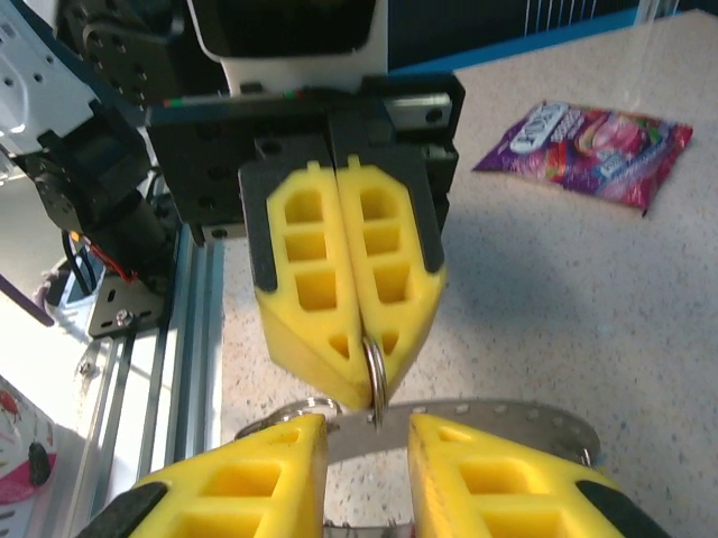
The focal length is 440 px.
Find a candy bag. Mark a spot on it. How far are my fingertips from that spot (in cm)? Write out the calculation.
Where the fingertips would meet: at (367, 436), depth ≈ 9.3 cm
Candy bag: at (614, 156), depth ≈ 39.3 cm
Forward = object depth - fingertip depth = 39.3 - 9.3 = 30.0 cm
Right of the fingertips ≈ 22.7 cm
Down from the fingertips ≈ -14.0 cm
Straight-line distance = sqrt(forward^2 + right^2 + down^2) = sqrt(30.0^2 + 22.7^2 + (-14.0)^2) = 40.1 cm
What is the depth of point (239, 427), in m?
0.305
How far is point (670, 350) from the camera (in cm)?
29.2
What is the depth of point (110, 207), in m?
0.365
